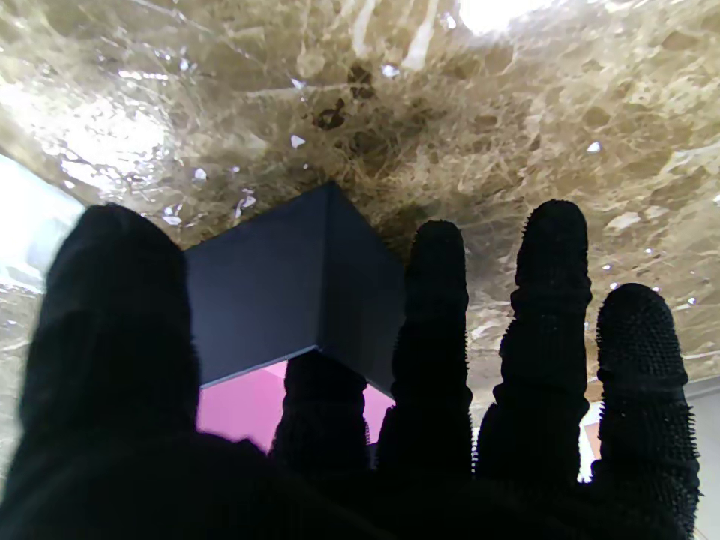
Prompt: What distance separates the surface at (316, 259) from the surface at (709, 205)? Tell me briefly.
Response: roughly 190 mm

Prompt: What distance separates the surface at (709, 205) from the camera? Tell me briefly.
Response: 182 mm or so.

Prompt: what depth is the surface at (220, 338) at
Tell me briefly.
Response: The camera is 149 mm from the surface at (220, 338).

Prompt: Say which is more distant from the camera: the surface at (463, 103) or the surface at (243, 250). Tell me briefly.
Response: The surface at (243, 250) is further away.

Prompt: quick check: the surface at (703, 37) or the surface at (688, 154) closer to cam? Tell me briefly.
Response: Going with the surface at (703, 37).

